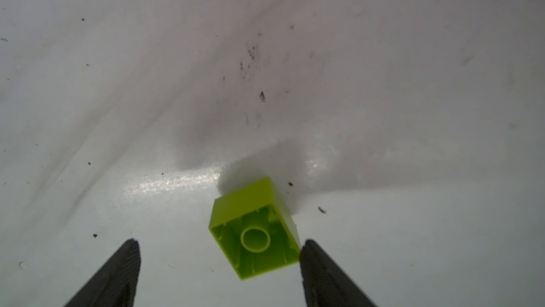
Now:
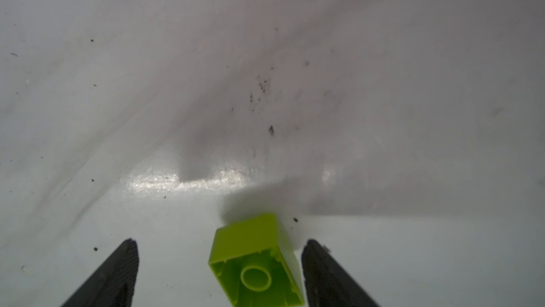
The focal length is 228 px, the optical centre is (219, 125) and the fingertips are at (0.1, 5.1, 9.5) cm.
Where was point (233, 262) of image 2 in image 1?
[233, 226]
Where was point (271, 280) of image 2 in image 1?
[270, 239]
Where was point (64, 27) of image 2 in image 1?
[54, 8]
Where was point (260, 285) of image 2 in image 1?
[259, 246]
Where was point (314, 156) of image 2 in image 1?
[305, 118]
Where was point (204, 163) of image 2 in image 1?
[199, 135]
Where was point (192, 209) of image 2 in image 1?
[190, 183]
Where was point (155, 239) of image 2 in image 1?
[155, 218]
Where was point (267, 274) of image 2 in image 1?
[266, 233]
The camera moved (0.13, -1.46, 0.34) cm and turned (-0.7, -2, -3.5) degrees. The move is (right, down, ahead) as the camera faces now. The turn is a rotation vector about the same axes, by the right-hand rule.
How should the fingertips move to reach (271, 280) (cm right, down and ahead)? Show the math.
Same point in image 1: (270, 239)
Lens distortion: small
Corrected for the turn = (270, 239) rotated by (0.7, 2, 3.5) degrees = (271, 240)
Parallax in y = 240 − 280 = -40 px
Pixels from centre = 240 − 125 = 115 px
Depth = (focal length × move down − pixels from centre × move ahead) / parallax = (228 × (-1.46) − 115 × 0.34) / (-40) = (-332.88 − 39.1) / (-40) = -371.98 / (-40) = 9.3 cm
Right of the camera ≈ 2.1 cm
Down from the camera ≈ 5.9 cm
From the fingertips = (right, down, depth) − fingertips = (2.1, 5.9, 9.3) − (0.1, 5.1, 9.5) = (2.0, 0.8, -0.2) cm
Between the fingers? maybe
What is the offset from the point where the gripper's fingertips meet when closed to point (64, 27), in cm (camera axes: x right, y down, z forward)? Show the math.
Same point in image 1: (54, 8)
Lens distortion: small
Corrected for the turn = (54, 8) rotated by (0.7, 2, 3.5) degrees = (72, -2)
Parallax in y = -2 − 27 = -29 px
Pixels from centre = -2 − 125 = -127 px
Depth = (focal length × move down − pixels from centre × move ahead) / parallax = (228 × (-1.46) − (-127) × 0.34) / (-29) = (-332.88 − (-43.18)) / (-29) = -289.7 / (-29) = 10.0 cm
Right of the camera ≈ -6.8 cm
Down from the camera ≈ -4.0 cm
From the fingertips = (right, down, depth) − fingertips = (-6.8, -4.0, 10.0) − (0.1, 5.1, 9.5) = (-6.9, -9.1, 0.5) cm
Between the fingers? no
